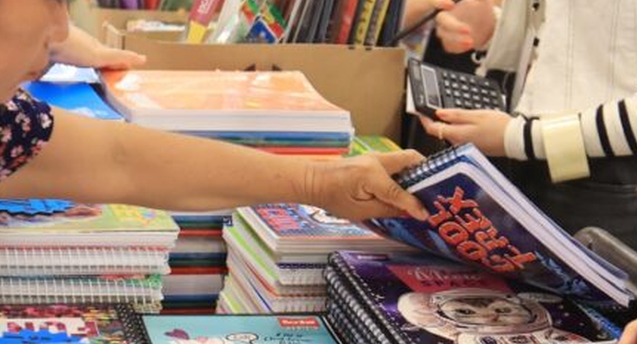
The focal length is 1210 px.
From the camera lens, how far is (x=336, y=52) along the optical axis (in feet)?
7.56

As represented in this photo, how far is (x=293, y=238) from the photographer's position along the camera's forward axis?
169 cm

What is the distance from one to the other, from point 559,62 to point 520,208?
1.81 ft

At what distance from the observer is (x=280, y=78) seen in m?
2.16

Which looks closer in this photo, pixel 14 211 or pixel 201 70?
pixel 14 211

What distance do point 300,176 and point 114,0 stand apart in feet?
4.57

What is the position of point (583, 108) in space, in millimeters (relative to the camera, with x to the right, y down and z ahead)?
(415, -100, 1898)

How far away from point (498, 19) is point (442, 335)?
2.95ft

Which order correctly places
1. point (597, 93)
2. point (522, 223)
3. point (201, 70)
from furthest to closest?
1. point (201, 70)
2. point (597, 93)
3. point (522, 223)

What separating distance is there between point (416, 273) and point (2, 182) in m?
0.56

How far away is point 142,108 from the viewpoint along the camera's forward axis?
1873mm

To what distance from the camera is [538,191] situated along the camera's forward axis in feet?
6.50

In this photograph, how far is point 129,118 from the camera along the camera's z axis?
191 centimetres

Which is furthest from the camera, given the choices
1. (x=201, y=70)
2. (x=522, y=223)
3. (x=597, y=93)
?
(x=201, y=70)

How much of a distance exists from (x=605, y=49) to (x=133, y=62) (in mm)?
857

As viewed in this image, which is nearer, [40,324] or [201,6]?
[40,324]

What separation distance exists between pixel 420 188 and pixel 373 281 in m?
0.14

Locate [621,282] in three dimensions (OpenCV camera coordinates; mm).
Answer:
(376, 138, 1496)

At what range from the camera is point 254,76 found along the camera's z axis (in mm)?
2167

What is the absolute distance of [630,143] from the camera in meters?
1.82

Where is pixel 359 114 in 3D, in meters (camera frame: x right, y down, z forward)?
(0.08, -0.11, 2.35)

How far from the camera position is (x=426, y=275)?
1.65 meters
